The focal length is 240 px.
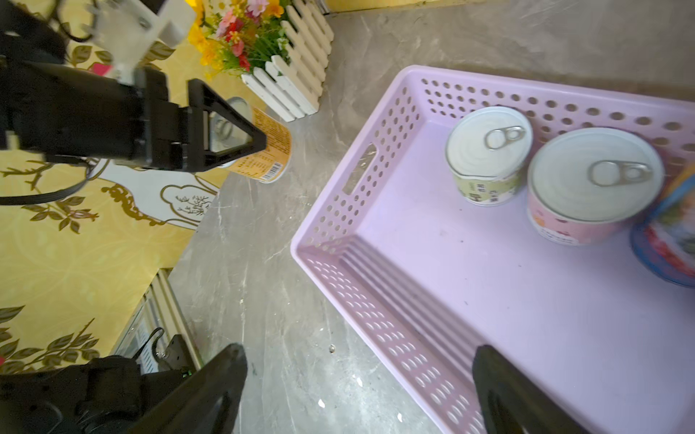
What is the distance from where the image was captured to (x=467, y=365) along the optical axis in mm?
239

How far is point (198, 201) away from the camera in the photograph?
611mm

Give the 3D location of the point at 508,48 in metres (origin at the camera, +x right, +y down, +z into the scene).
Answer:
(0.210, -0.216, 0.333)

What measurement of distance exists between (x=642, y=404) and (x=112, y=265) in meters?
0.842

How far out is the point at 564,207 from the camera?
192 mm

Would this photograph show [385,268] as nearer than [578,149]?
No

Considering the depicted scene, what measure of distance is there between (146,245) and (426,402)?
26.54 inches

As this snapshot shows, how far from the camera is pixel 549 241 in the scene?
239mm

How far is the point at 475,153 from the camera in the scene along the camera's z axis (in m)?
0.242

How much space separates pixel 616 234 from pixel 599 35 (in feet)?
0.742

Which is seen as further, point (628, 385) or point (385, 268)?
point (385, 268)

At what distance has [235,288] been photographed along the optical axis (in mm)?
448

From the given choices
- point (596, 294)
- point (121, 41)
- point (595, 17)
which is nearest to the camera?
point (121, 41)

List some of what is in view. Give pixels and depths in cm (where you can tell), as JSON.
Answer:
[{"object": "pink can", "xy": [594, 188], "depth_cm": 18.5}, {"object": "blue can", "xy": [668, 241]}, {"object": "green can", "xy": [488, 150], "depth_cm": 23.7}]

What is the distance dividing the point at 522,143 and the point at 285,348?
0.369 metres

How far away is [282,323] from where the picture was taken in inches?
14.47

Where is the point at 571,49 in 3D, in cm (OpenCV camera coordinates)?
(26.0, -18.7, 29.1)

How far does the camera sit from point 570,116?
0.205 metres
